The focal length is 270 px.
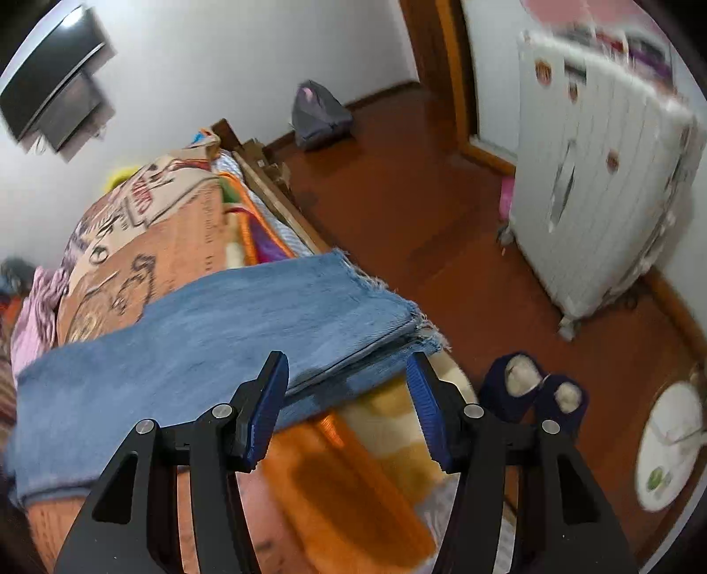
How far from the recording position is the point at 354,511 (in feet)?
0.37

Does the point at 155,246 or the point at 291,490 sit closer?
the point at 291,490

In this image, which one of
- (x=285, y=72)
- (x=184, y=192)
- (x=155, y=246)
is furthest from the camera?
(x=285, y=72)

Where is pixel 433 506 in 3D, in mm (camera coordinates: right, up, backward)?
(54, -132, -124)

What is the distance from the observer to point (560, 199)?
411mm

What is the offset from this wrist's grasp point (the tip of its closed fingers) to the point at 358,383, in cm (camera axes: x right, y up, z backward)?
(0.6, -1.6, -2.3)

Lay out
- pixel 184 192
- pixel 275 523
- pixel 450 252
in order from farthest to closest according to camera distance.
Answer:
pixel 450 252 → pixel 184 192 → pixel 275 523

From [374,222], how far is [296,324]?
33.51 inches

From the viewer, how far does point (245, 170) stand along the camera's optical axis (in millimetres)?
684

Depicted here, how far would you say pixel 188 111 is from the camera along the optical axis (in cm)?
108.1

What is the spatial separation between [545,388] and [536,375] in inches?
2.25

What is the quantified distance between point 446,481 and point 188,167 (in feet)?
1.99

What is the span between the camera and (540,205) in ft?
1.62

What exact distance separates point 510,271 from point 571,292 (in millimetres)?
234

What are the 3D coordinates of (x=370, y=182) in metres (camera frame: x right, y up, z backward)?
(0.106, 0.480, -1.102)

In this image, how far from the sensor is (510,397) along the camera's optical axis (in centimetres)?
45.9

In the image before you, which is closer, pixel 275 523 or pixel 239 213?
pixel 275 523

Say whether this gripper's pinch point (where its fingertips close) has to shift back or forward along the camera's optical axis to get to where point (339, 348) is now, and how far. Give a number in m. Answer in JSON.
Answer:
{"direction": "forward", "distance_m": 0.026}

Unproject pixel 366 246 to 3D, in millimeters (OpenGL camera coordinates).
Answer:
(70, 162, -920)

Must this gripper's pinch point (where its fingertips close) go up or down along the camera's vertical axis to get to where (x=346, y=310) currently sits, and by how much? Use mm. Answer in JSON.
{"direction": "up", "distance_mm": 25}

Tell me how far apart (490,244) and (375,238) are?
1.289 ft

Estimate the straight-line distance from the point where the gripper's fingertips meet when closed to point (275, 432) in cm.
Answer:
5.6

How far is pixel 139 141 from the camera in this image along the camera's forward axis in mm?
1016

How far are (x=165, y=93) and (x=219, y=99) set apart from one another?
33.5 cm

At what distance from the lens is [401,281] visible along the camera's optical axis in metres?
0.81

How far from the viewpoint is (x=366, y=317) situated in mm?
172

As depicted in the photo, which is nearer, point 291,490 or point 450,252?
point 291,490
